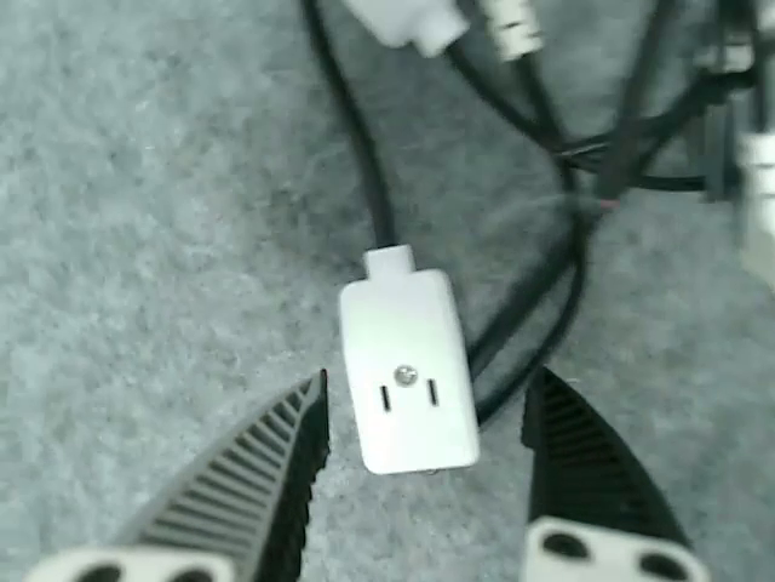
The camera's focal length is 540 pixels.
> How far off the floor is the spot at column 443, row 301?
19 millimeters.
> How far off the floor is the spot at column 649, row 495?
70 millimeters.
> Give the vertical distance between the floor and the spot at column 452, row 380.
23 millimeters.
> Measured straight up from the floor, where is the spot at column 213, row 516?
78 millimeters.
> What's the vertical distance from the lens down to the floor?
152 millimeters.
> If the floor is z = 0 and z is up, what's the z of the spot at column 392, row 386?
23 millimeters.
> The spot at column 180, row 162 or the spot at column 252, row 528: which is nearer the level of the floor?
The spot at column 180, row 162.
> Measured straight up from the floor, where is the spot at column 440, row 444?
24 millimeters.
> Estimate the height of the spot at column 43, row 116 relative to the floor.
0 millimeters.
